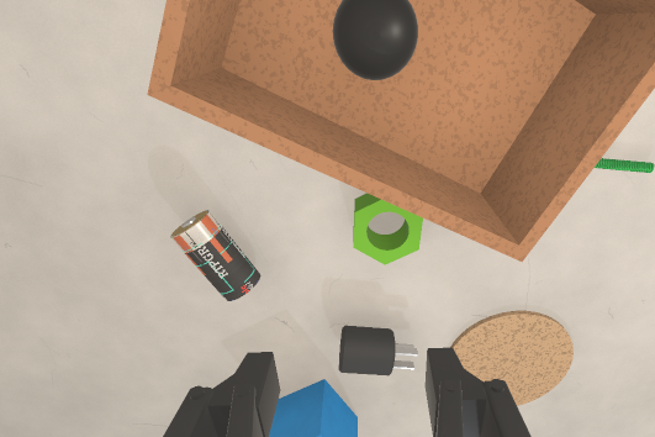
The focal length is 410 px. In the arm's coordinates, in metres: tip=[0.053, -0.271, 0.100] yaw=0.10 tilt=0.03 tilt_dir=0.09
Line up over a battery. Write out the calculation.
Battery: pixel (216, 256)
Spot straight below the gripper: (352, 235)
Gap right in the image: about -0.076 m
Gap up in the image: about 0.004 m
Image right, in the arm's axes = (cos(yaw), sin(yaw)) = (cos(0.10), sin(0.10)) = (0.995, 0.100)
Image up, in the arm's axes = (-sin(yaw), cos(yaw)) = (-0.100, 0.995)
Move = gap right * image right + gap up * image up = -0.076 * (0.995, 0.100) + 0.004 * (-0.100, 0.995) = (-0.076, -0.004) m
Goal = tip + move = (0.053, -0.271) + (-0.076, -0.004) = (-0.023, -0.275) m
Length of the move = sqrt((-0.076)^2 + (-0.004)^2) = 0.076 m
Lined up already (within 0.02 m)? 0.076 >= 0.02, so no
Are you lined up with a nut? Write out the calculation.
Nut: pixel (384, 242)
Spot straight below the gripper: (352, 235)
Gap right in the image: about 0.020 m
Gap up in the image: about 0.000 m
Image right, in the arm's axes = (cos(yaw), sin(yaw)) = (cos(0.10), sin(0.10)) = (0.995, 0.100)
Image up, in the arm's axes = (-sin(yaw), cos(yaw)) = (-0.100, 0.995)
Move = gap right * image right + gap up * image up = 0.020 * (0.995, 0.100) + 0.000 * (-0.100, 0.995) = (0.020, 0.002) m
Goal = tip + move = (0.053, -0.271) + (0.020, 0.002) = (0.073, -0.269) m
Length of the move = sqrt(0.020^2 + 0.002^2) = 0.02010 m
Lined up (within 0.02 m)? 0.02010 >= 0.02, so no
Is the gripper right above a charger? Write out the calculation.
Charger: pixel (371, 351)
Spot straight below the gripper: (352, 235)
Gap right in the image: about 0.010 m
Gap up in the image: about -0.071 m
Image right, in the arm's axes = (cos(yaw), sin(yaw)) = (cos(0.10), sin(0.10)) = (0.995, 0.100)
Image up, in the arm's axes = (-sin(yaw), cos(yaw)) = (-0.100, 0.995)
Move = gap right * image right + gap up * image up = 0.010 * (0.995, 0.100) + (-0.071) * (-0.100, 0.995) = (0.017, -0.070) m
Goal = tip + move = (0.053, -0.271) + (0.017, -0.070) = (0.070, -0.341) m
Length of the move = sqrt(0.017^2 + (-0.070)^2) = 0.072 m
Lined up (within 0.02 m)? 0.072 >= 0.02, so no
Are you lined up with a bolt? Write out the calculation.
Bolt: pixel (626, 166)
Spot straight below the gripper: (352, 235)
Gap right in the image: about 0.159 m
Gap up in the image: about 0.041 m
Image right, in the arm's axes = (cos(yaw), sin(yaw)) = (cos(0.10), sin(0.10)) = (0.995, 0.100)
Image up, in the arm's axes = (-sin(yaw), cos(yaw)) = (-0.100, 0.995)
Move = gap right * image right + gap up * image up = 0.159 * (0.995, 0.100) + 0.041 * (-0.100, 0.995) = (0.154, 0.057) m
Goal = tip + move = (0.053, -0.271) + (0.154, 0.057) = (0.207, -0.214) m
Length of the move = sqrt(0.154^2 + 0.057^2) = 0.164 m
Lined up (within 0.02 m)? 0.164 >= 0.02, so no
